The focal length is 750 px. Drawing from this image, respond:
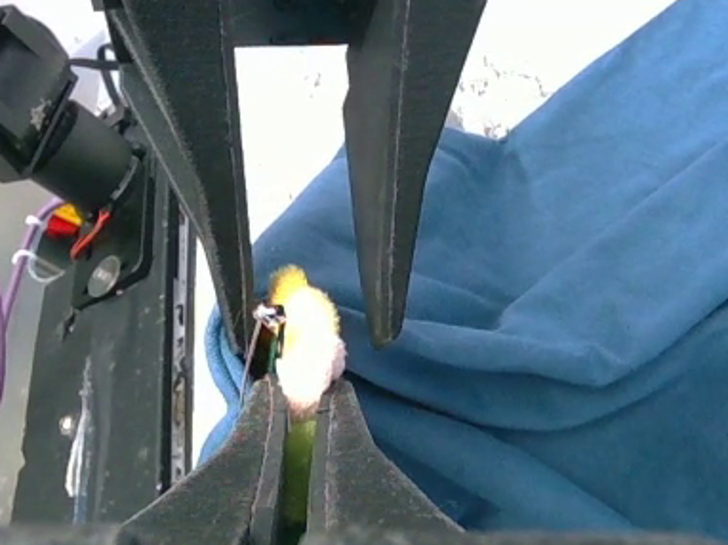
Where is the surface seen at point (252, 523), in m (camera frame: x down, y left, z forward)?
(0.027, 0.012, 0.079)

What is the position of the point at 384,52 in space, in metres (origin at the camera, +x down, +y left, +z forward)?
(-0.043, -0.004, 0.147)

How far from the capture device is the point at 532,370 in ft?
0.740

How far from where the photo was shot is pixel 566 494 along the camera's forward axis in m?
0.220

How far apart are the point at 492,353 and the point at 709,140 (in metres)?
0.134

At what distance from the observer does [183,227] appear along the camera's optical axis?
0.481 meters

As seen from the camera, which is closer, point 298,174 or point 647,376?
point 647,376

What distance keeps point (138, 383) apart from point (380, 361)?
24.9 cm

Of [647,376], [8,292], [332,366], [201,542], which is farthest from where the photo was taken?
[8,292]

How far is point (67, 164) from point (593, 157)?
0.343 metres

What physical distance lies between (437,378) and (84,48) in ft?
2.063

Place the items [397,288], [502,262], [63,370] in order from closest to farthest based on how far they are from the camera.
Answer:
[397,288], [502,262], [63,370]

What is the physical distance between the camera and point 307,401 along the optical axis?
131mm

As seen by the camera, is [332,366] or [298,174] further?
[298,174]

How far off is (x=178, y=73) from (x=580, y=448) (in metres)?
0.182

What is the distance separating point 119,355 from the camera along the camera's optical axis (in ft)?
1.475

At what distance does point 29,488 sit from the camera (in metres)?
0.439

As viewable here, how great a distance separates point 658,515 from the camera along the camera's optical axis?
0.232 m

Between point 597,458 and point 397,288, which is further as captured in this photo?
point 597,458

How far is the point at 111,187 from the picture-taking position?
519 millimetres

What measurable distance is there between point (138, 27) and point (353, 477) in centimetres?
8.4

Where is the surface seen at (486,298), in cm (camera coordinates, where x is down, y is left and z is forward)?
(0.9, -4.4, 27.1)

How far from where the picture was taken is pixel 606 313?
24.0 centimetres
